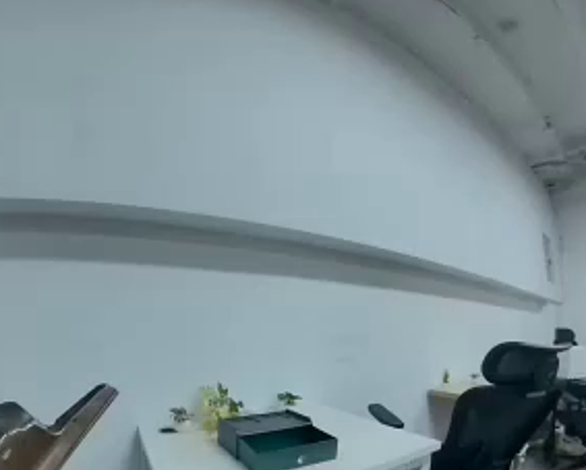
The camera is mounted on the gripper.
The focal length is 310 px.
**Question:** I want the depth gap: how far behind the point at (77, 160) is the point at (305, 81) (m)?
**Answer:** ~0.663 metres

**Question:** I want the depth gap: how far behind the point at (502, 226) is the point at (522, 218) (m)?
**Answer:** ~0.406 metres

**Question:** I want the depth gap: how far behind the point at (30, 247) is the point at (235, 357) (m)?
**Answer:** ~0.275 metres

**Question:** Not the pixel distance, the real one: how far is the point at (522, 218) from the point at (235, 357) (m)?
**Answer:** ~3.095 metres

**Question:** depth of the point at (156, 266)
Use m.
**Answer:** ~1.053 metres

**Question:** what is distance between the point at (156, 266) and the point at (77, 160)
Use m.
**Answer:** ~0.441 metres

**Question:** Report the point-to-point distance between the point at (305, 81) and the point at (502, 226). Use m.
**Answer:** ~1.972 metres

